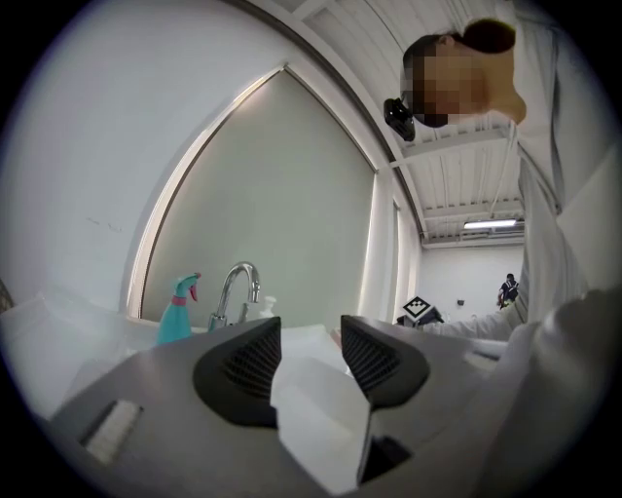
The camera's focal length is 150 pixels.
### What depth would a depth sensor at the camera report for the point at (x=323, y=176) in cm? Digits only.
96.5

### I'm trying to figure out if the point at (x=235, y=299) or the point at (x=426, y=282) is closer to the camera. Which?
point at (x=235, y=299)

### Is a faucet visible? Answer yes or no.
yes

